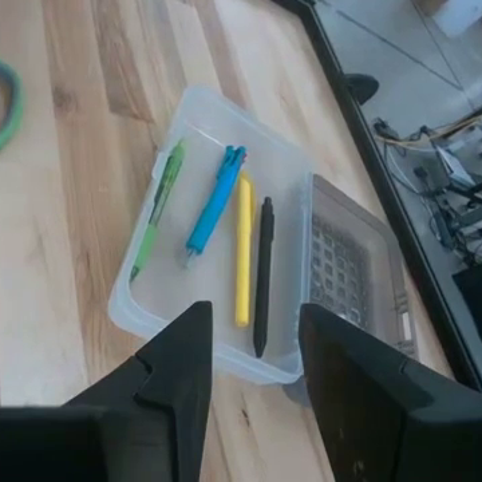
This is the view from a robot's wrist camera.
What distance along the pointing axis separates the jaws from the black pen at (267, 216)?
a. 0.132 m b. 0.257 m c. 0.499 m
b

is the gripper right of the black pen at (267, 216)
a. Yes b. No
b

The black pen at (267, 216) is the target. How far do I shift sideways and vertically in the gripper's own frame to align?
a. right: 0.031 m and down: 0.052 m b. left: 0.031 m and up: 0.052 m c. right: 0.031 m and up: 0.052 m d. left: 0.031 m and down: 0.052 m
a

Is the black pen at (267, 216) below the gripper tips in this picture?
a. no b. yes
a

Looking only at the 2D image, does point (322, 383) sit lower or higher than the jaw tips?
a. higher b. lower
b

